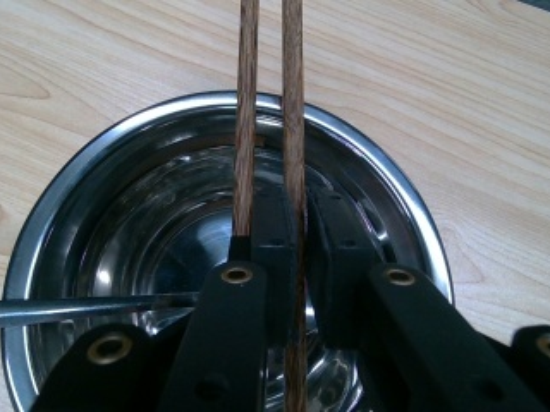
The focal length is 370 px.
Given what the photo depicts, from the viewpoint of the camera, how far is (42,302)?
0.362 feet

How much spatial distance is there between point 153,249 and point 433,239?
106 millimetres

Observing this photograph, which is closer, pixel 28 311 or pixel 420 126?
pixel 28 311

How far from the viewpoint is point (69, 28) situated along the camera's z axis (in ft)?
0.666

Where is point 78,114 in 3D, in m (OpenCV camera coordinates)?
(-0.100, -0.047, 0.187)

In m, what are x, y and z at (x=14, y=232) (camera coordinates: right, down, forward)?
(-0.119, 0.012, 0.166)

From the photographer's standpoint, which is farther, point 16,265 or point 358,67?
point 358,67

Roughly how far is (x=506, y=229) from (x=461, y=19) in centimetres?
12.9

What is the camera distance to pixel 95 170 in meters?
0.127

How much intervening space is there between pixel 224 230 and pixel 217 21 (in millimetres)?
127

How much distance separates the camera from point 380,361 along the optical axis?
71 mm

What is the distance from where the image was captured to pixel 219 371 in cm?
5.0

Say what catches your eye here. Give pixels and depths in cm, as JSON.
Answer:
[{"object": "steel bowl", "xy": [116, 172], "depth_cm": 13.2}, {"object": "metal utensil handle", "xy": [6, 313], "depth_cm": 10.4}]

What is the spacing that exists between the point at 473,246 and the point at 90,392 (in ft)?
0.578

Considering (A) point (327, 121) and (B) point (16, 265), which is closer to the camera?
(B) point (16, 265)

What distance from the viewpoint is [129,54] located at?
0.658ft

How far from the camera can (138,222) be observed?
0.476 feet

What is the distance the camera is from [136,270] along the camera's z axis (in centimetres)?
14.6
